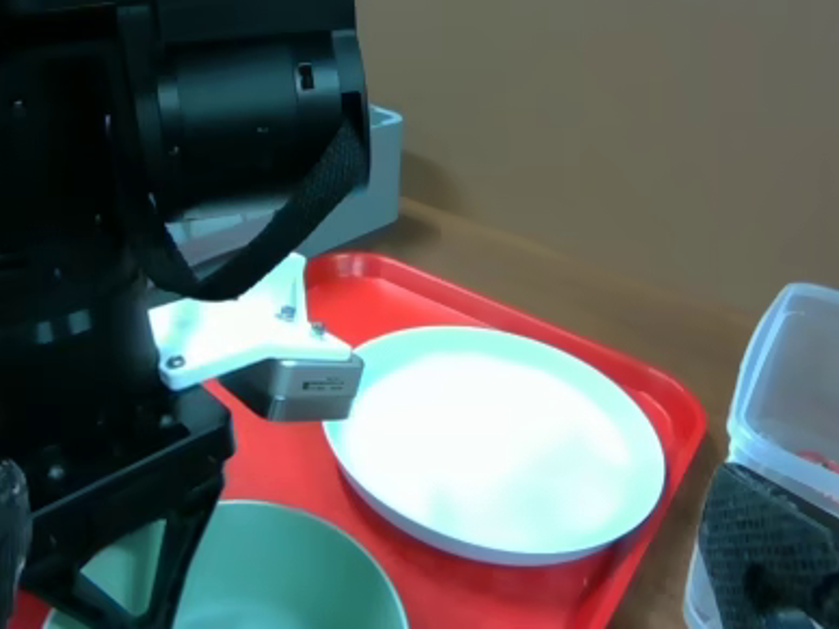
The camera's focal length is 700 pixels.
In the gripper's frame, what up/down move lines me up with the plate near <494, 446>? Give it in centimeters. 19.5 down
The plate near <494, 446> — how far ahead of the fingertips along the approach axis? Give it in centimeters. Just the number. 23.4
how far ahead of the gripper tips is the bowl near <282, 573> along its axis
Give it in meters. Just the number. 0.126
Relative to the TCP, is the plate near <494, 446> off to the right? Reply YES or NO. YES
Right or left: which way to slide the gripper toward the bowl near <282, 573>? left
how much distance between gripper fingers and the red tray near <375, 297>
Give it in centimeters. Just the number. 44.3
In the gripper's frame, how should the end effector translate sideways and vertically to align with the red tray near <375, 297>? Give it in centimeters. 0.5 right, then 19.3 down
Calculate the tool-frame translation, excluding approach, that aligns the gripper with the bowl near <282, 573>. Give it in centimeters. 3.4 left, then 16.6 down
